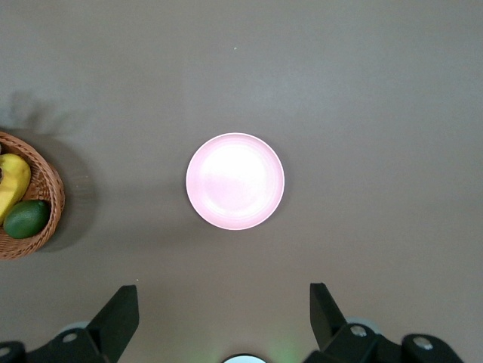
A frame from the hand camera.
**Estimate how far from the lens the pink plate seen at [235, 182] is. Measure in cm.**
The pink plate seen at [235, 182] sits about 60.0 cm away.

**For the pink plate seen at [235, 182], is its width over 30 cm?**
No.

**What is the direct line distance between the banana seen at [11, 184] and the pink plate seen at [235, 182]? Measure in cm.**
Looks like 41.9 cm.

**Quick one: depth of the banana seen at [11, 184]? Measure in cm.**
That's 53.8 cm.

